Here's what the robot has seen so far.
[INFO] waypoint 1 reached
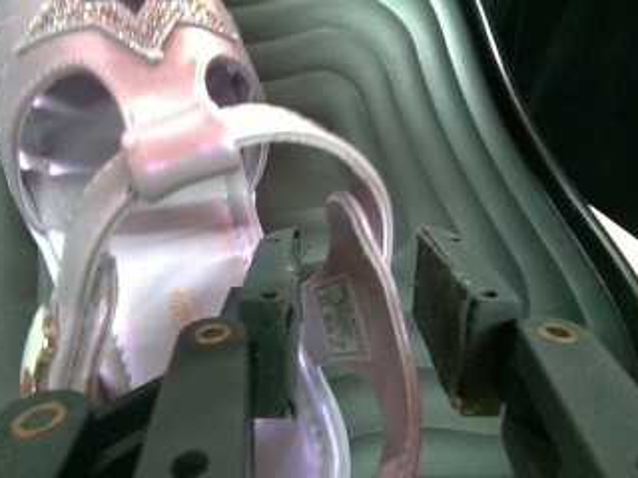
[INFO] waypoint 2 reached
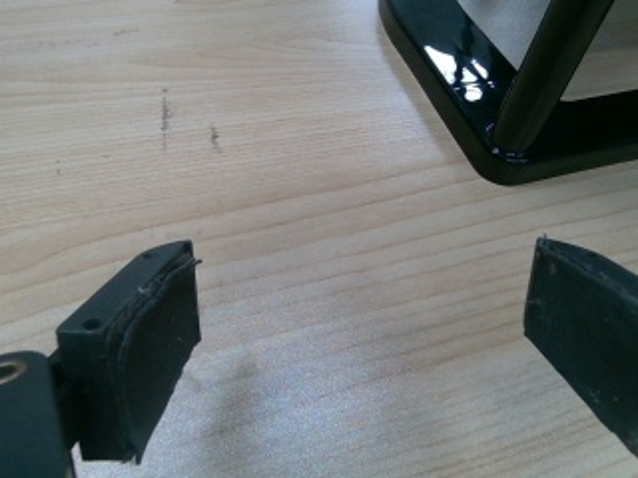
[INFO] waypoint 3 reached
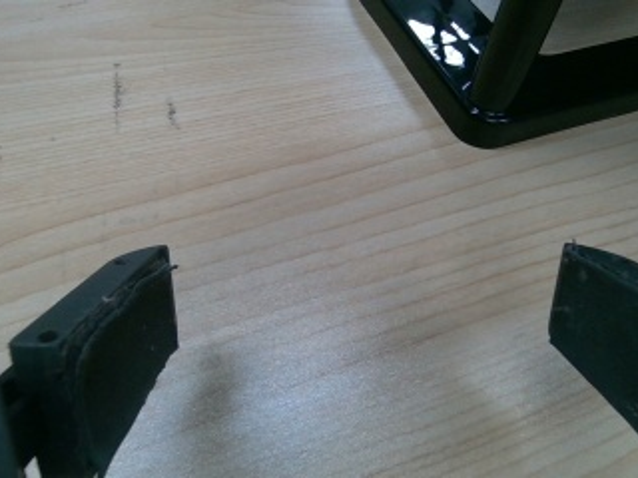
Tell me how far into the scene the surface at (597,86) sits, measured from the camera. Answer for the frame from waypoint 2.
209 millimetres
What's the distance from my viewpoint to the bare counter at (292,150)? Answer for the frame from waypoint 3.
161 millimetres
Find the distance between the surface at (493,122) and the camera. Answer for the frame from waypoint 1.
196 millimetres
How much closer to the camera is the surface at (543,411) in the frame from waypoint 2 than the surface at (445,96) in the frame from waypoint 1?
70 millimetres
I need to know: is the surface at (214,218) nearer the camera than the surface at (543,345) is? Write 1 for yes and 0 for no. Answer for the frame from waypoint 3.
0
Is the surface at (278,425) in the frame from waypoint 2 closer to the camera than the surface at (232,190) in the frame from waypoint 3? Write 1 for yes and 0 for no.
1
